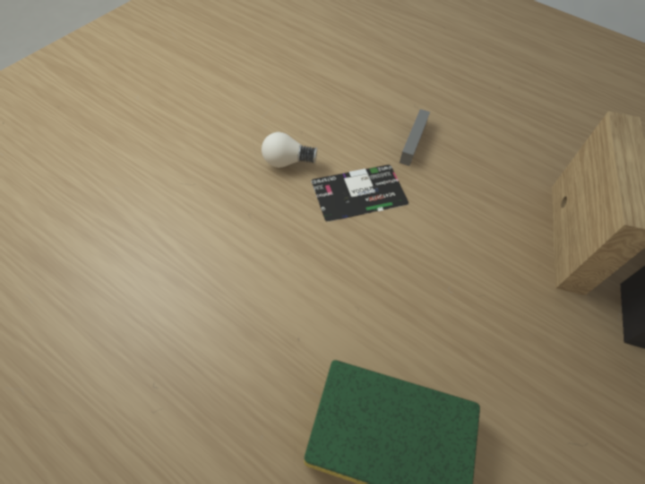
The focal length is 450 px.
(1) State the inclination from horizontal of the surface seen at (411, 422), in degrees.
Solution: About 0 deg.
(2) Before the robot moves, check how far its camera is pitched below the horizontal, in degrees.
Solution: About 58 deg.
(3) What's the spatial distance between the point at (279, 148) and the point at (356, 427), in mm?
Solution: About 258 millimetres.
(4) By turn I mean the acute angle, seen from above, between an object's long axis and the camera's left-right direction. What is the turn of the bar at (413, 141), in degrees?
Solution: About 68 deg.
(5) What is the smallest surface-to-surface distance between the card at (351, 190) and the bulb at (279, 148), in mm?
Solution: About 14 millimetres.
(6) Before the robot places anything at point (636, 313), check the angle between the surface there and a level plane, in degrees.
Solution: About 90 deg.
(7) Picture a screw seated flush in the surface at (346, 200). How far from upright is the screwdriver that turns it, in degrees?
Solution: About 0 deg.
